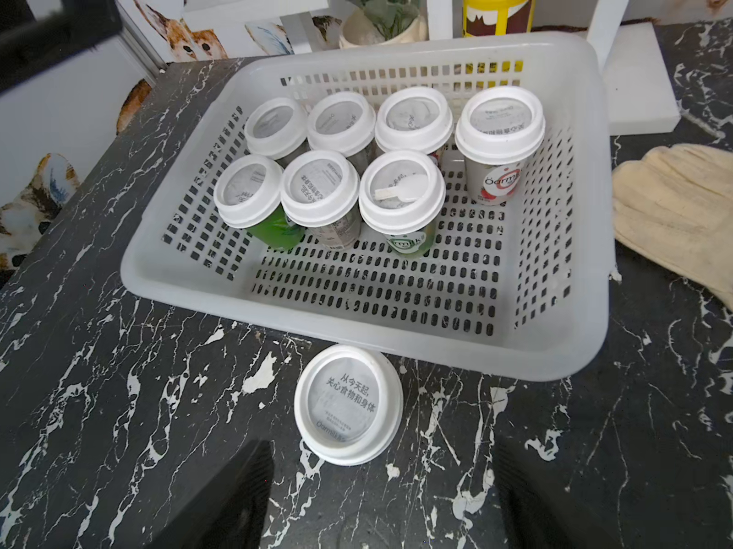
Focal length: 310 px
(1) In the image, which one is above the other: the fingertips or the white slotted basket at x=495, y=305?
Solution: the white slotted basket at x=495, y=305
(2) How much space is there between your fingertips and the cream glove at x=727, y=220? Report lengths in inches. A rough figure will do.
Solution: 13in
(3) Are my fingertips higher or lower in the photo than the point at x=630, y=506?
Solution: higher
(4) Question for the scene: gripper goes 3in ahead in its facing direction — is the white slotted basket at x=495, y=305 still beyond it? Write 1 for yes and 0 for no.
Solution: 1
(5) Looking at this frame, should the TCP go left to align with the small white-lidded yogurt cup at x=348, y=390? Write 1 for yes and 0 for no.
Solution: 1
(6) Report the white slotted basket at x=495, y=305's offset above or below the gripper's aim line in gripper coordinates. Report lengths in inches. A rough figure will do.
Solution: 2in down
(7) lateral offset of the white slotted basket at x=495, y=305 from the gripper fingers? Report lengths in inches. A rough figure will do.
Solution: 4in to the right
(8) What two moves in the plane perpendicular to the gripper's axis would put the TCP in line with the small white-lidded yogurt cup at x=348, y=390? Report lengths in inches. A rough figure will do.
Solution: 1in to the left, then 3in down
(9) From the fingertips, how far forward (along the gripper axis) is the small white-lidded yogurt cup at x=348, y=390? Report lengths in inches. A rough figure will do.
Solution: 4in
